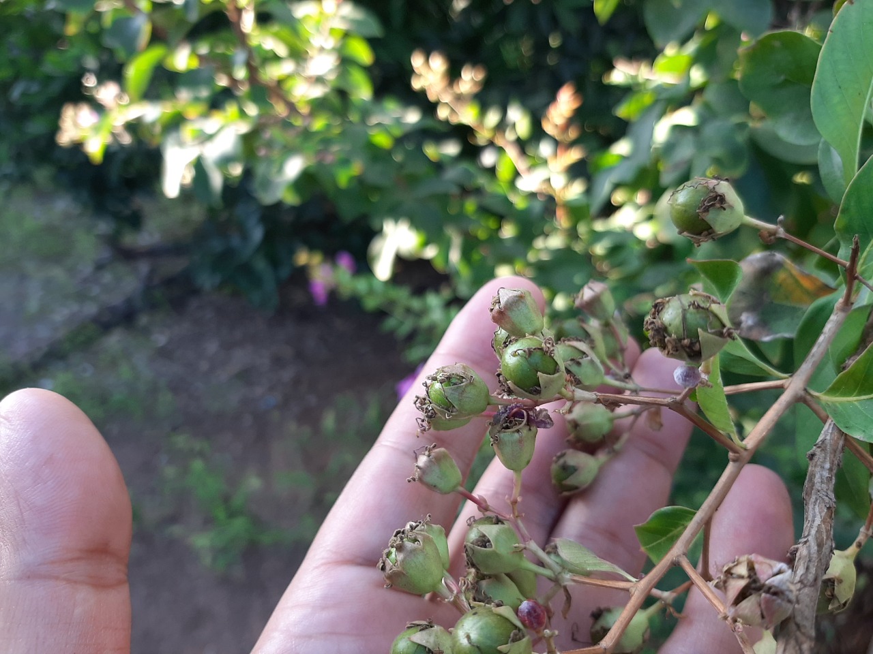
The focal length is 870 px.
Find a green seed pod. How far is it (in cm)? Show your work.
Location: (689, 327)
Edge pixels: (642, 323), (733, 330)
Apparent size = sqrt((733 - 642)^2 + (330 - 323)^2) = 91 px
Actual size ≈ 1.4 cm
Distance from the camera = focal length * actual size / apparent size = 870 * 1.4 / 91 = 13.4 cm
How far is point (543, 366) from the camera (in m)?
0.134
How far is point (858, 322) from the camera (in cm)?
14.5
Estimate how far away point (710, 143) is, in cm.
19.3
